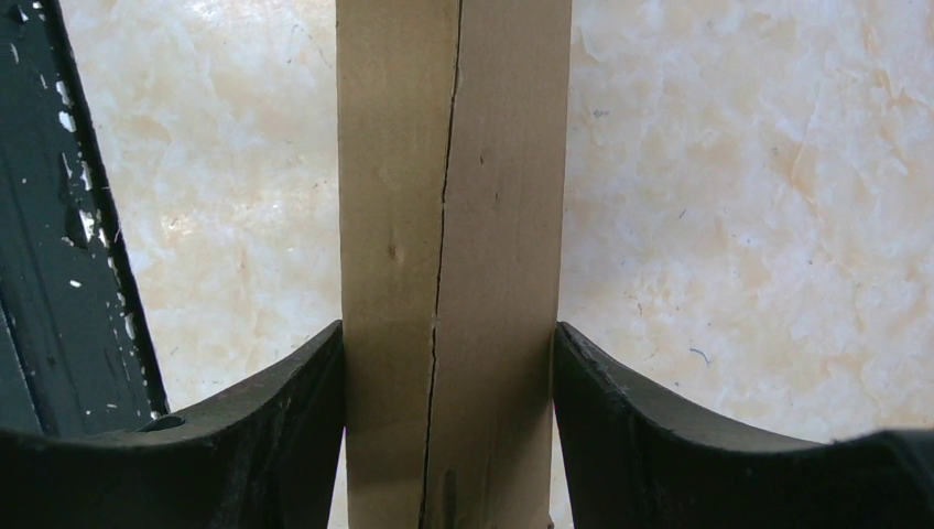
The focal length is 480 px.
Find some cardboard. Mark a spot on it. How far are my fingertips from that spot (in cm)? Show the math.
Where the fingertips would meet: at (454, 333), depth ≈ 14.9 cm
Cardboard: at (452, 66), depth ≈ 10.7 cm
Ahead = object depth - fingertip depth = 10.7 - 14.9 = -4.2 cm
Right of the fingertips ≈ 0.1 cm
Down from the fingertips ≈ -6.6 cm
Total distance = √(ahead² + right² + down²) = √((-4.2)² + 0.1² + (-6.6)²) = 7.8 cm
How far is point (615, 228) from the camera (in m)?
0.327
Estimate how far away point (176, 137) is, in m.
0.284
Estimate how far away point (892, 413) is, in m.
0.374
